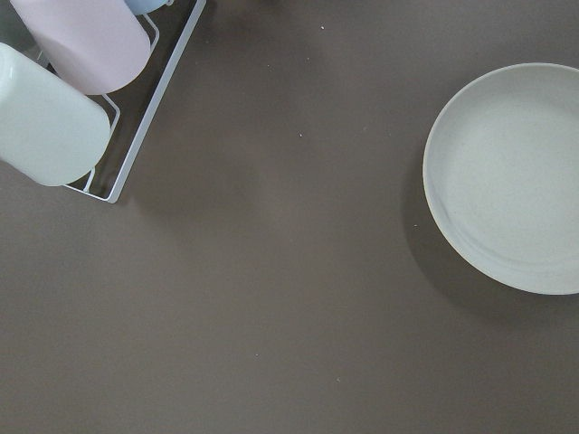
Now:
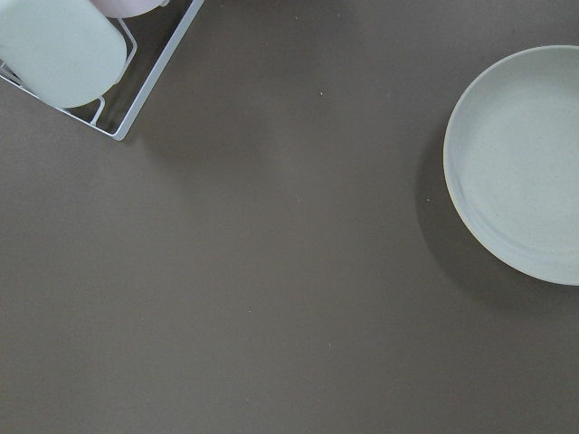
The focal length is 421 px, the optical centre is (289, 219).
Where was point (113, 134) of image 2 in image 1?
[106, 198]
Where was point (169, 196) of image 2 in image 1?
[166, 251]
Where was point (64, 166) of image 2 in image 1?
[63, 234]
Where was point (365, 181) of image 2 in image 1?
[352, 214]
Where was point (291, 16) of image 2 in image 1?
[263, 65]
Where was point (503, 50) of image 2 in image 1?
[469, 72]
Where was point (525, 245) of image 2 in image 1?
[514, 259]
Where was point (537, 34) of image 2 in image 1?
[500, 54]
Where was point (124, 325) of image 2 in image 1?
[137, 382]
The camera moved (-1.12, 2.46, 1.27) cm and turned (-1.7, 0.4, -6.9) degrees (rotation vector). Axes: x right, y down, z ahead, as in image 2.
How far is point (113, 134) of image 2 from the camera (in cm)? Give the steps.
Match in image 1: (106, 198)
Lens distortion: small
Corrected for the turn = (106, 198) rotated by (1.7, -0.4, 6.9) degrees = (107, 163)
Shift in y = 163 - 134 = 29 px
Pixels from centre = 163 - 219 = -56 px
Depth = (focal length * move down - pixels from centre * move ahead) / shift = (421 * 2.46 - (-56) * 1.27) / 29 = (1035.66 - (-71.12)) / 29 = 1106.78 / 29 = 38.2 cm
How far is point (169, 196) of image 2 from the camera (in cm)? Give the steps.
Match in image 1: (166, 251)
Lens distortion: small
Corrected for the turn = (166, 251) rotated by (1.7, -0.4, 6.9) degrees = (161, 223)
Shift in y = 223 - 196 = 27 px
Pixels from centre = 223 - 219 = 4 px
Depth = (focal length * move down - pixels from centre * move ahead) / shift = (421 * 2.46 - 4 * 1.27) / 27 = (1035.66 - 5.08) / 27 = 1030.58 / 27 = 38.2 cm
